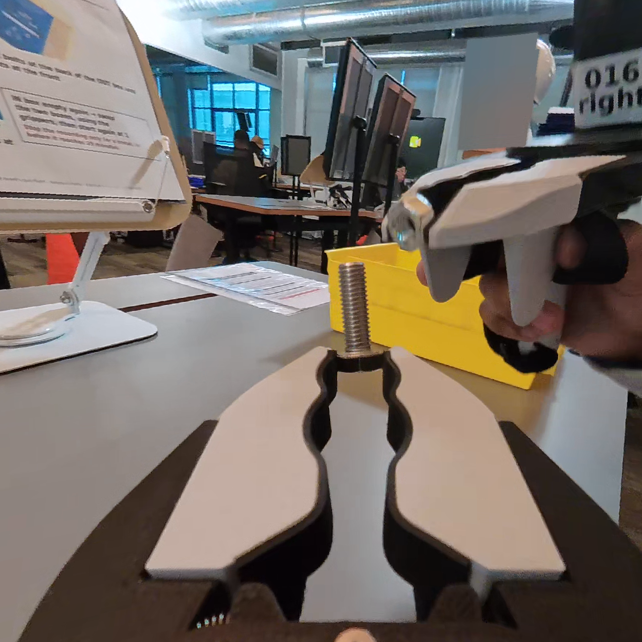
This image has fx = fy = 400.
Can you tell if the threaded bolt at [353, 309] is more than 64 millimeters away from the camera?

Yes

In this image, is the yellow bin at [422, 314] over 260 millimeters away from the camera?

Yes

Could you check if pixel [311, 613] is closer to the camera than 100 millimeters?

No

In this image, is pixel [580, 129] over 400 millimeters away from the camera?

No

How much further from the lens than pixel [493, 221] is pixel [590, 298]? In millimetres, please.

76 millimeters

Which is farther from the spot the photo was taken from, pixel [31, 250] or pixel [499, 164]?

Pixel [31, 250]

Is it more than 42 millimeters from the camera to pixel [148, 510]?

Yes

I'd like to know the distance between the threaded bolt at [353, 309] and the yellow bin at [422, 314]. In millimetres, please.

341 millimeters

